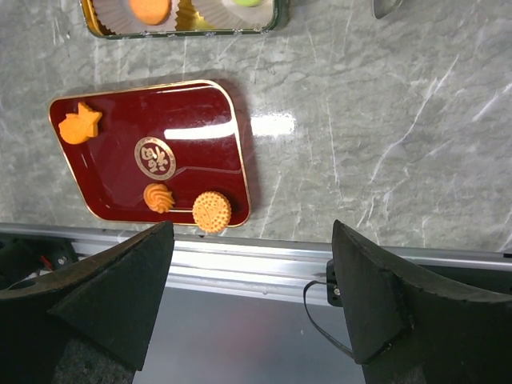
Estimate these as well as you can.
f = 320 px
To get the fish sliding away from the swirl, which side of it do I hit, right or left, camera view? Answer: right
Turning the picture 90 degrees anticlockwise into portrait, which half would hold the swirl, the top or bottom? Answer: bottom
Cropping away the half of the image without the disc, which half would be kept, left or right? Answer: left
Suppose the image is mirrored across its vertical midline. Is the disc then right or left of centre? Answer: right
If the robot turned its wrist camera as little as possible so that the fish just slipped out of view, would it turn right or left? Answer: right
